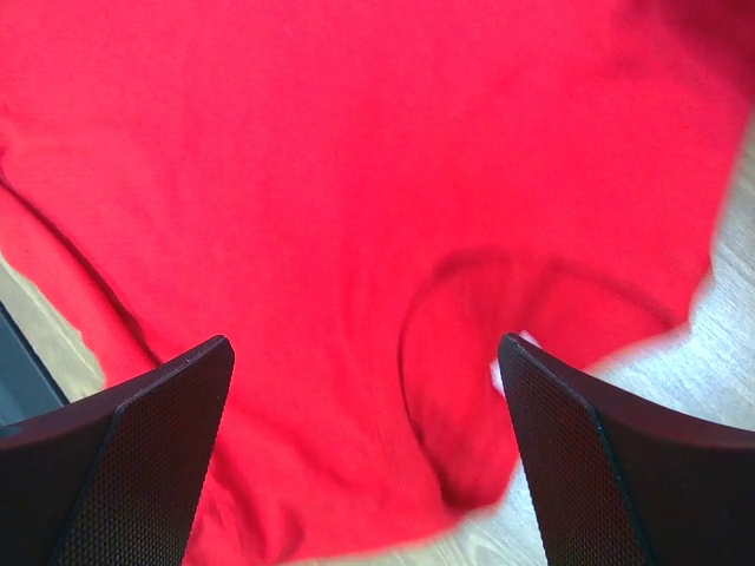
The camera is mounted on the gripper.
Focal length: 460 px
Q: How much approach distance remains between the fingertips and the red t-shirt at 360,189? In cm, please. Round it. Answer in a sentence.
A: The forward offset of the red t-shirt at 360,189 from the gripper's fingertips along the tool axis is 13cm.
